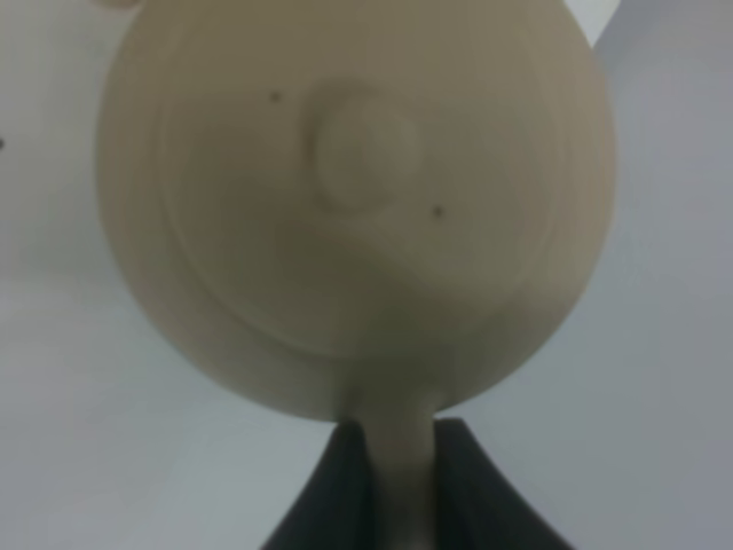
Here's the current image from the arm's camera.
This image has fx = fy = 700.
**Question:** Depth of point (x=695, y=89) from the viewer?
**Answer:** 29.5cm

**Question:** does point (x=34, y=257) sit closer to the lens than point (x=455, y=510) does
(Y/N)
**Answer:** N

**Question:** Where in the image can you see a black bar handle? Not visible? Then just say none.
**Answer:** none

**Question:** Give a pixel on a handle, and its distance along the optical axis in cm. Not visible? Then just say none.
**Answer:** (x=399, y=481), 10.5cm

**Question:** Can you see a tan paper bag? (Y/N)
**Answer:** N

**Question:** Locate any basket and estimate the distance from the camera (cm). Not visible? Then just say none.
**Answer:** none

